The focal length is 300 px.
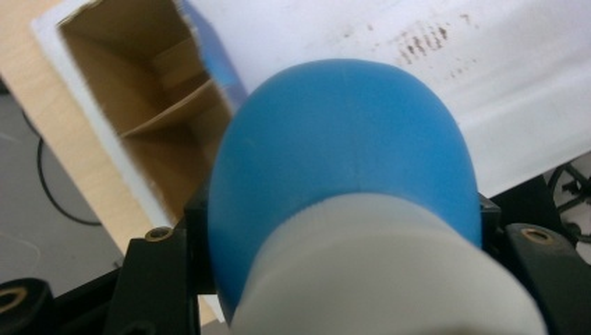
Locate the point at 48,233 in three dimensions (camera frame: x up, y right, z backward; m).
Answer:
(-0.258, -0.969, -1.174)

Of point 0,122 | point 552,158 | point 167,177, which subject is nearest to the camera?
point 167,177

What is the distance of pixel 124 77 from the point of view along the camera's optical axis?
315mm

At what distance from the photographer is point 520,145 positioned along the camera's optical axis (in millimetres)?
419

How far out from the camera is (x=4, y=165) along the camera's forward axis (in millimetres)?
1124

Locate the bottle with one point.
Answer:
[344, 155]

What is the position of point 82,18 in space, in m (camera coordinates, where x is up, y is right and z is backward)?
(0.127, -0.181, -0.255)

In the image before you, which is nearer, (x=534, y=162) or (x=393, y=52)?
(x=393, y=52)

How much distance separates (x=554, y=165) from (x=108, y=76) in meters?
0.566

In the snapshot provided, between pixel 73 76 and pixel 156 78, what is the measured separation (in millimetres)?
129

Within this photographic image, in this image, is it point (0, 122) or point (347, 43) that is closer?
point (347, 43)

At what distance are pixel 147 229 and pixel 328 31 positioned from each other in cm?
39.3

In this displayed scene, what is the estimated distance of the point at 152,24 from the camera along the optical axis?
1.037 feet

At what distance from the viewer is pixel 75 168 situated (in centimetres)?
45.4

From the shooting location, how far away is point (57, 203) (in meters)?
1.149

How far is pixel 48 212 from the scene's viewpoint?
1.157 metres

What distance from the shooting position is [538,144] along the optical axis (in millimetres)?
418

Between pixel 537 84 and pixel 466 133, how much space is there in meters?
0.110
